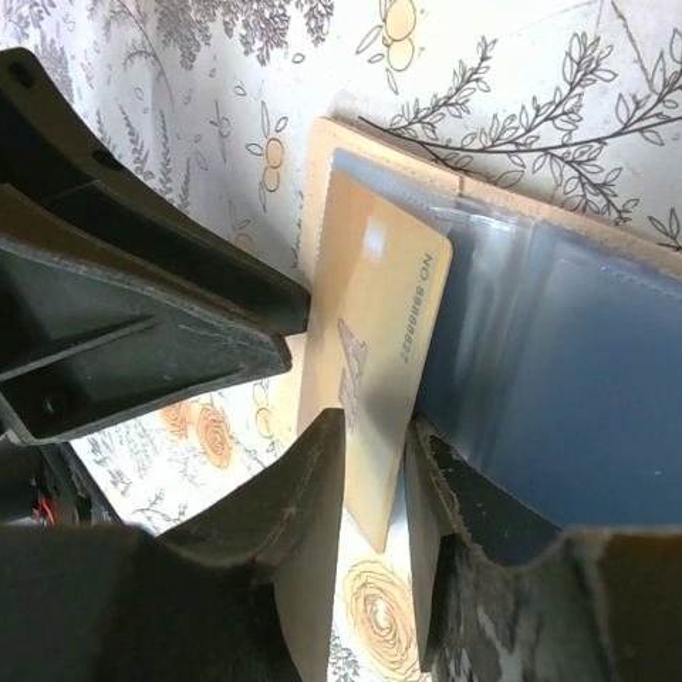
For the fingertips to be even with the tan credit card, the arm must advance 1.2 in.
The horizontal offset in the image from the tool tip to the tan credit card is 0.1 in right.
